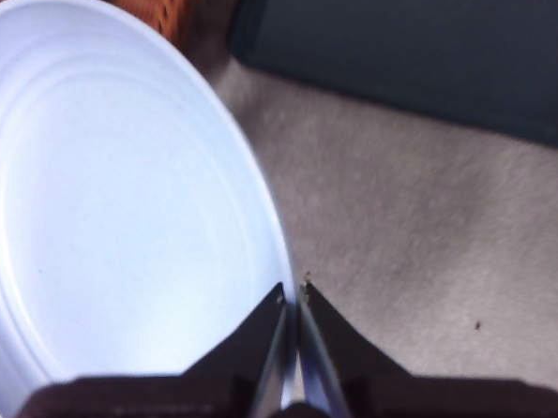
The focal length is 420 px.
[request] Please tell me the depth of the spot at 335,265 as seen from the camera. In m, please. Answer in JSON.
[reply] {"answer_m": 0.294}
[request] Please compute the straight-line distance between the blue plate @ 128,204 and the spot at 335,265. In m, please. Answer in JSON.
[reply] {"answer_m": 0.164}
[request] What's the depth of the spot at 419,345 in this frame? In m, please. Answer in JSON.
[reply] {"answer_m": 0.271}
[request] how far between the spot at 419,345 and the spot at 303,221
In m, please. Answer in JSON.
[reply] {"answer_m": 0.113}
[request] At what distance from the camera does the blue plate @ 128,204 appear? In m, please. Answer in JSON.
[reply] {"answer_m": 0.171}
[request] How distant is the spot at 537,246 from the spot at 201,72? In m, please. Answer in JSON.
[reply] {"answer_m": 0.274}
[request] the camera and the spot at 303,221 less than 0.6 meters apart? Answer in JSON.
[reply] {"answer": true}
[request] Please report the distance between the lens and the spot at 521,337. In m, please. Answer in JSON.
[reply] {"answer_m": 0.253}
